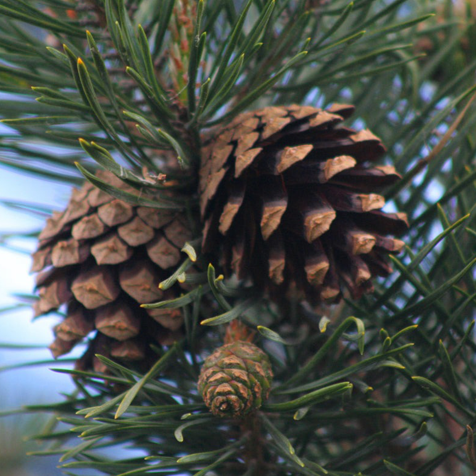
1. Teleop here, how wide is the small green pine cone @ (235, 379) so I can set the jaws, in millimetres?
16 mm.
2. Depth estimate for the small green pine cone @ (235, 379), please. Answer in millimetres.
161 mm.
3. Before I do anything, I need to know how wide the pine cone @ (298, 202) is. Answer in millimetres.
42 mm.
